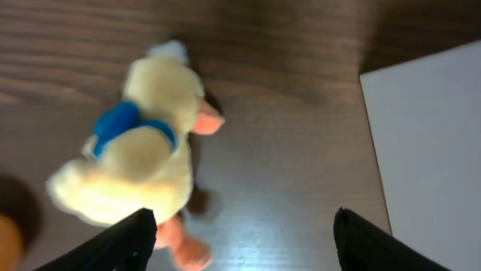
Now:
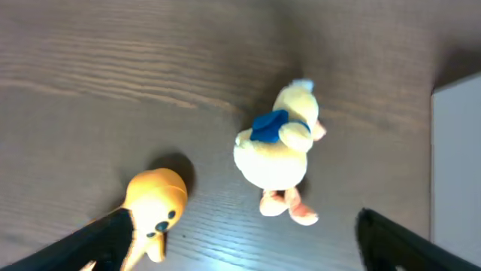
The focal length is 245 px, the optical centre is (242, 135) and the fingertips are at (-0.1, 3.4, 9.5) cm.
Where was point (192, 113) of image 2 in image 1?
[18, 111]
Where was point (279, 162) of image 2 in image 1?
[127, 196]
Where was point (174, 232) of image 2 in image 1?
out of view
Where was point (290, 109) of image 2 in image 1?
[142, 100]
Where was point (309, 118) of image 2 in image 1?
[179, 110]
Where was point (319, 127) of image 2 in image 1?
[207, 117]
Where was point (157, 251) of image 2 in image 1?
out of view
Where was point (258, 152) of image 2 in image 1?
[88, 185]
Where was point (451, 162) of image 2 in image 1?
[394, 150]
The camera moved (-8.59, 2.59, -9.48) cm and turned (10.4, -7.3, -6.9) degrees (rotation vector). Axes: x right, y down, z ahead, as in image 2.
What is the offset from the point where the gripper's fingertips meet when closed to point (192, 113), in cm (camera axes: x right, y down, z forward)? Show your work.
Same point in image 1: (18, 111)
Lens distortion: small
Corrected for the turn = (18, 111) rotated by (-10.4, 7.3, 6.9) degrees = (73, 133)
Parallax in x = 73 − 192 = -119 px
Pixels from centre = 73 − 242 = -169 px
Depth = (focal length × move right − pixels from centre × move ahead) / parallax = (245 × (-8.59) − (-169) × (-9.48)) / (-119) = (-2104.55 − 1602.12) / (-119) = -3706.67 / (-119) = 31.1 cm
Right of the camera = (x − centre x) × depth / focal length = (192 − 242) × 31.1 / 245 = -6.3 cm
Down from the camera = (y − centre y) × depth / focal length = (113 − 135) × 31.1 / 245 = -2.8 cm
Offset = (right, down, depth) − fingertips = (-6.3, -2.8, 31.1) − (-0.1, 3.4, 9.5) = (-6.2, -6.2, 21.6) cm
Between the fingers? no
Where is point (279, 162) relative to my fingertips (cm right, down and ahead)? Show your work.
Same point in image 1: (127, 196)
Lens distortion: small
Corrected for the turn = (127, 196) rotated by (-10.4, 7.3, 6.9) degrees = (149, 228)
Parallax in x = 149 − 279 = -130 px
Pixels from centre = 149 − 242 = -93 px
Depth = (focal length × move right − pixels from centre × move ahead) / parallax = (245 × (-8.59) − (-93) × (-9.48)) / (-130) = (-2104.55 − 881.64) / (-130) = -2986.19 / (-130) = 23.0 cm
Right of the camera = (x − centre x) × depth / focal length = (279 − 242) × 23.0 / 245 = 3.5 cm
Down from the camera = (y − centre y) × depth / focal length = (162 − 135) × 23.0 / 245 = 2.5 cm
Offset = (right, down, depth) − fingertips = (3.5, 2.5, 23.0) − (-0.1, 3.4, 9.5) = (3.6, -0.9, 13.5) cm
Between the fingers? no
